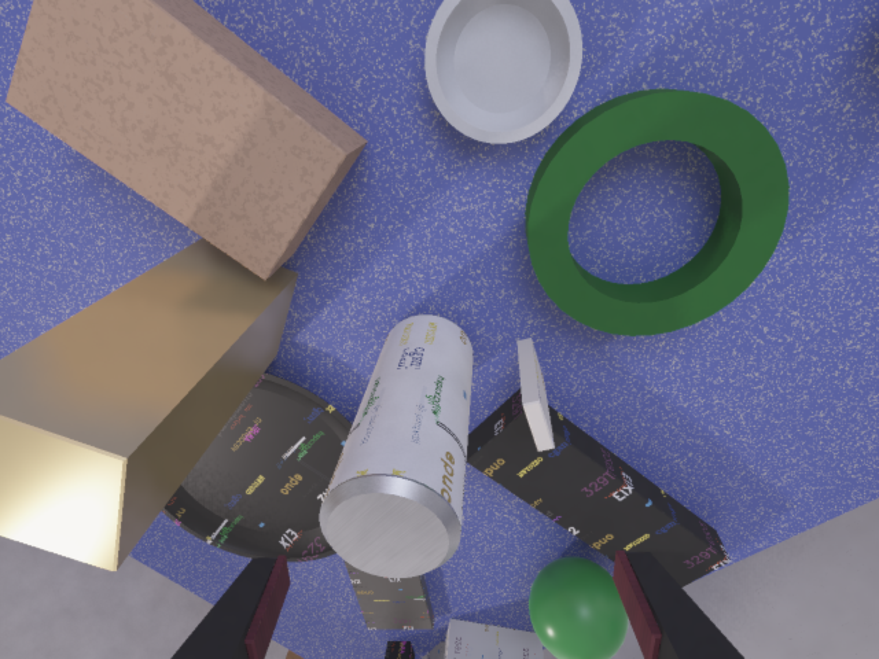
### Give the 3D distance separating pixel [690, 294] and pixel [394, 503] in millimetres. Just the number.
172

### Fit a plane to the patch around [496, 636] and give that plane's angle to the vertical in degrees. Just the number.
0

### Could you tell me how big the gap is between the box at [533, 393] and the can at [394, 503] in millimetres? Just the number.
26

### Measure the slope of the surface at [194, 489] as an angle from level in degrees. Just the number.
1

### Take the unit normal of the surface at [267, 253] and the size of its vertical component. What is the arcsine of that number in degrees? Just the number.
90

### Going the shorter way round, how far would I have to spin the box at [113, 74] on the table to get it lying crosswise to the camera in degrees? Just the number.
38

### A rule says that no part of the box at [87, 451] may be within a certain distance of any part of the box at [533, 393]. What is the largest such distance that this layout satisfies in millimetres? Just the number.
131

